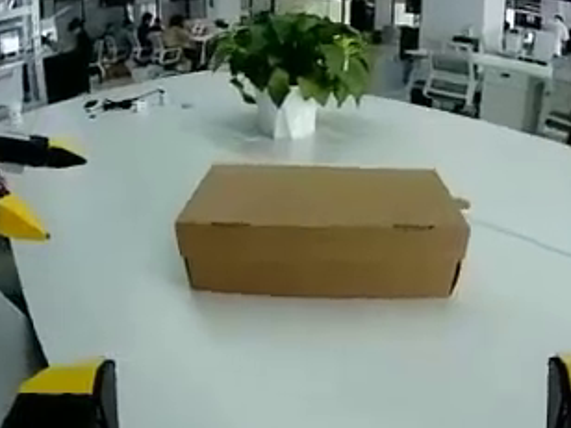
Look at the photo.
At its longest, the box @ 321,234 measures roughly 29.6 centimeters.
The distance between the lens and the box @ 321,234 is 37.3 centimeters.
